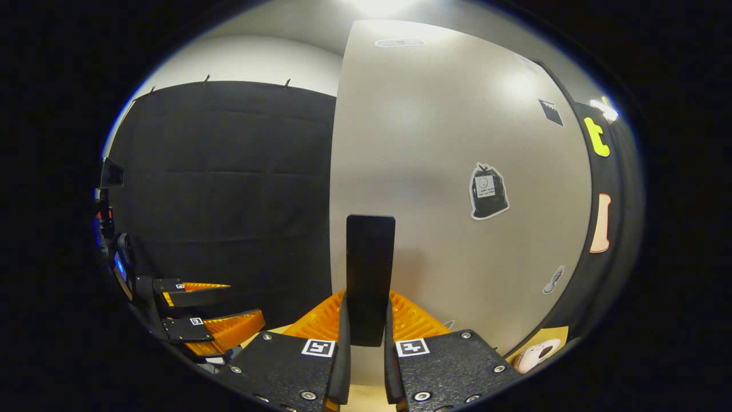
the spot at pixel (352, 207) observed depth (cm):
23
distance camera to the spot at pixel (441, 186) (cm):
15
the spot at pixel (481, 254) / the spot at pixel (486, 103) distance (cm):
16
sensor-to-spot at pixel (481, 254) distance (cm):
13
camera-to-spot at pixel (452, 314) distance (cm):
14
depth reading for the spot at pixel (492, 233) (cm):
12
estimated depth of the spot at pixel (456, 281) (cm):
14
